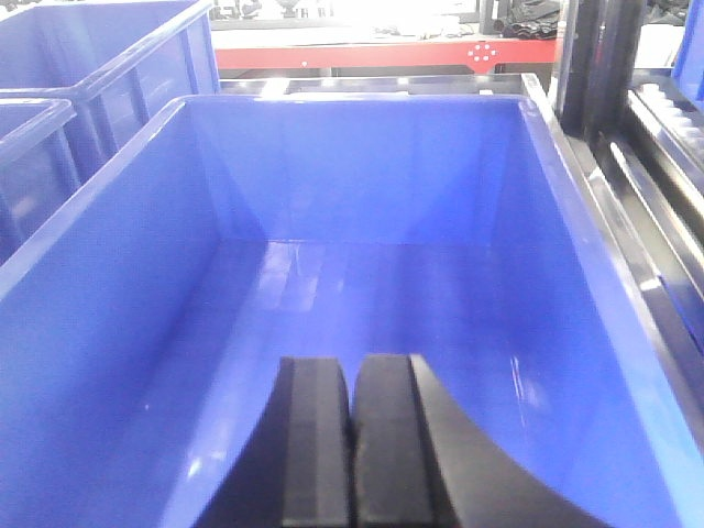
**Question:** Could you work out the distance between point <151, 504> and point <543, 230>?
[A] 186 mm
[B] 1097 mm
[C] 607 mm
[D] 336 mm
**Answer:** D

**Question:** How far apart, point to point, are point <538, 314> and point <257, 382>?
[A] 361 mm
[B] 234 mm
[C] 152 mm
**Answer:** B

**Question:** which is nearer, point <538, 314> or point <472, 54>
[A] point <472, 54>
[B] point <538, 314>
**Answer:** B

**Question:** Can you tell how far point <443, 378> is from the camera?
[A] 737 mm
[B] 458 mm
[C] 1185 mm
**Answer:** B

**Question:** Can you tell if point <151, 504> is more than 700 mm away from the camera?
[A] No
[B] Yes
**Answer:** A

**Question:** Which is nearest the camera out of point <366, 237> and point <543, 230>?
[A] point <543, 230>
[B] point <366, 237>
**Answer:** A

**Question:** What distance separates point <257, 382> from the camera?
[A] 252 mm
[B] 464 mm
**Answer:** B

